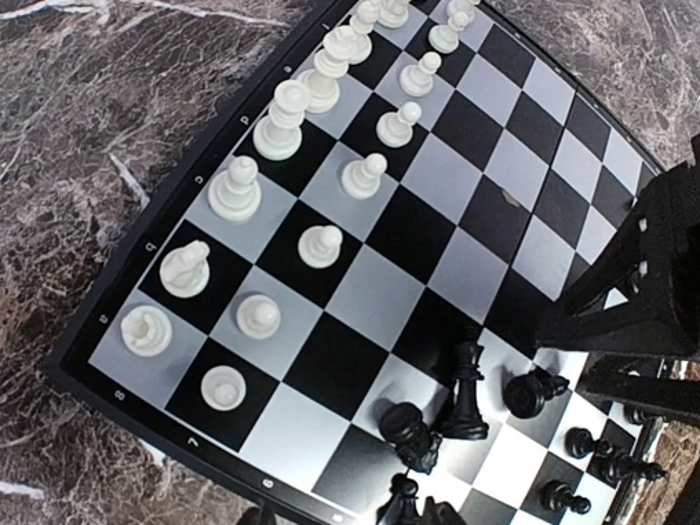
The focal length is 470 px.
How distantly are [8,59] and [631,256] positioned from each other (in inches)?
11.03

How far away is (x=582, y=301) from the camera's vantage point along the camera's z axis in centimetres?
16.7

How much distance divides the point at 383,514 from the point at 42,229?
182mm

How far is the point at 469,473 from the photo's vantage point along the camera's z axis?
186mm

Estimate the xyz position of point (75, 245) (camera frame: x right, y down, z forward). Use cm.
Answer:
(-11.1, -0.7, 16.9)

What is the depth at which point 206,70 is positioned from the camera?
19.9cm

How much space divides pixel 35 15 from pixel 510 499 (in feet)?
1.07

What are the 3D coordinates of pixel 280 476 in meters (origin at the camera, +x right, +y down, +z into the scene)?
(-0.026, 0.080, 0.164)

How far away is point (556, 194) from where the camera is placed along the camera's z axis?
0.23 m

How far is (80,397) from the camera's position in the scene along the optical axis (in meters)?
0.15

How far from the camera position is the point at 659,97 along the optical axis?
309 mm

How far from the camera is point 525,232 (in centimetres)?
21.5

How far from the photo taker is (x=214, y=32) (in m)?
0.20

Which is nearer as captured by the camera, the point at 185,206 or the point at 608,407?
the point at 185,206

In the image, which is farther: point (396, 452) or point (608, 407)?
point (608, 407)

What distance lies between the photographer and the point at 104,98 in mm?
182

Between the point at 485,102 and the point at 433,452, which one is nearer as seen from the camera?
the point at 433,452

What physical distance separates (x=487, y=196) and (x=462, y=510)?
0.14 metres

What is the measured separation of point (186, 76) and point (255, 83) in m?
0.04

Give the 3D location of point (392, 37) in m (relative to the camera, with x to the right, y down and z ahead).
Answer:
(0.021, -0.109, 0.212)

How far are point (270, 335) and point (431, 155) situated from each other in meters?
0.11
